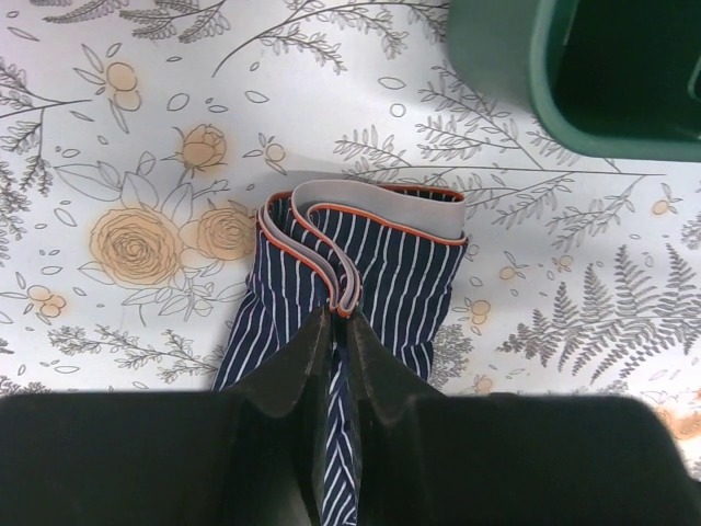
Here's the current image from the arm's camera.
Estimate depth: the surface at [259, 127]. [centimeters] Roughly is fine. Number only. 18
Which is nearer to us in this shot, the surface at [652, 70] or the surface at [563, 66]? surface at [652, 70]
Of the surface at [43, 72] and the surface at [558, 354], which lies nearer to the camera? surface at [43, 72]
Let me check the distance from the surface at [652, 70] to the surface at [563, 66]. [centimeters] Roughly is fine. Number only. 5
